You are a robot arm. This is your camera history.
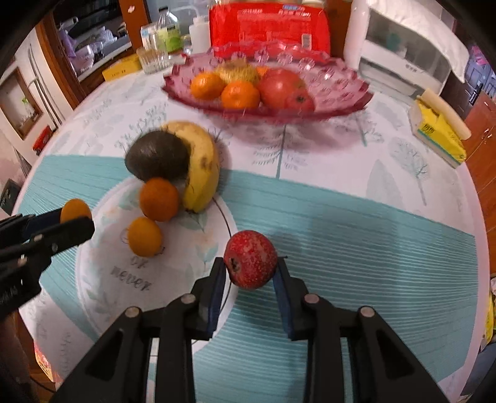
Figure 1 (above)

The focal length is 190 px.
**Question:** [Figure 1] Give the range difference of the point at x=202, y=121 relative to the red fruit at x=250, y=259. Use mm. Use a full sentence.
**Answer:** The camera's distance to the point at x=202, y=121 is greater than its distance to the red fruit at x=250, y=259 by 136 mm.

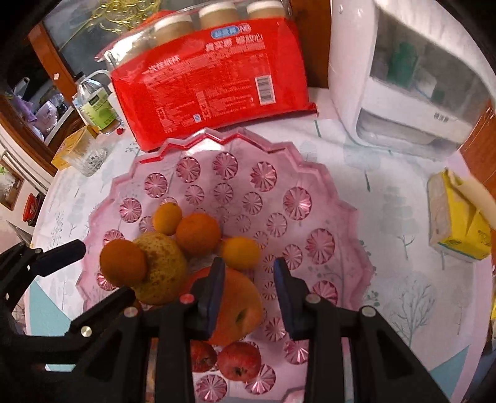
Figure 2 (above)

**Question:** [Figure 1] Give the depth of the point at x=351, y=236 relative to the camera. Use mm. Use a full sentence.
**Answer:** Looking through the camera, the point at x=351, y=236 is about 161 mm away.

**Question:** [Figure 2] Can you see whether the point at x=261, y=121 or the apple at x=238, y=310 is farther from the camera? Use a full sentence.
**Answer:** Seen from the camera, of the point at x=261, y=121 and the apple at x=238, y=310 the further one is the point at x=261, y=121.

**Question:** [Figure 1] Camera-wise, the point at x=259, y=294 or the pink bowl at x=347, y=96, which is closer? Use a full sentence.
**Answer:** Between the pink bowl at x=347, y=96 and the point at x=259, y=294, the nearer to the camera turns out to be the point at x=259, y=294.

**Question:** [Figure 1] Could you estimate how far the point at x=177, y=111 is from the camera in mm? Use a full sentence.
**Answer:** The photo places the point at x=177, y=111 at a depth of 251 mm.

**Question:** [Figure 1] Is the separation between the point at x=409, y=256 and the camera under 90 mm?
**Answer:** No.

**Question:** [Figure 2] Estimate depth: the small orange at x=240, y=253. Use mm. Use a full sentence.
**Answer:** The distance from the camera to the small orange at x=240, y=253 is 168 mm.

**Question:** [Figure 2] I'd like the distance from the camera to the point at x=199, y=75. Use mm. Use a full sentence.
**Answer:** The range from the camera to the point at x=199, y=75 is 190 mm.

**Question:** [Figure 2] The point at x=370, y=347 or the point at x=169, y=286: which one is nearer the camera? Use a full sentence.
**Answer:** From the camera's viewpoint, the closer of the point at x=370, y=347 and the point at x=169, y=286 is the point at x=370, y=347.

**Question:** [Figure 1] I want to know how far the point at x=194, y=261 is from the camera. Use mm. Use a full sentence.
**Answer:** The point at x=194, y=261 sits 156 mm from the camera.

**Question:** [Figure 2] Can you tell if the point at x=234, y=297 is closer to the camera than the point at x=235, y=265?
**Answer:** Yes.

